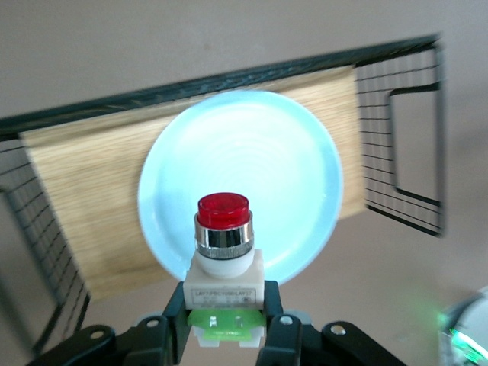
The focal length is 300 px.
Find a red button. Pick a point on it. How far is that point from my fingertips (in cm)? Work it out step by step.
Where the fingertips would meet: at (227, 298), depth ≈ 16.4 cm
Red button: at (223, 211), depth ≈ 13.5 cm
Ahead = object depth − fingertip depth = 13.5 − 16.4 = -2.9 cm
Right of the fingertips ≈ 0.0 cm
Down from the fingertips ≈ -5.1 cm
Distance = √(ahead² + right² + down²) = √((-2.9)² + 0.0² + (-5.1)²) = 5.9 cm
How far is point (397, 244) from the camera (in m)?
0.590
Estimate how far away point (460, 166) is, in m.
0.584
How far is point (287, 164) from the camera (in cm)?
29.1
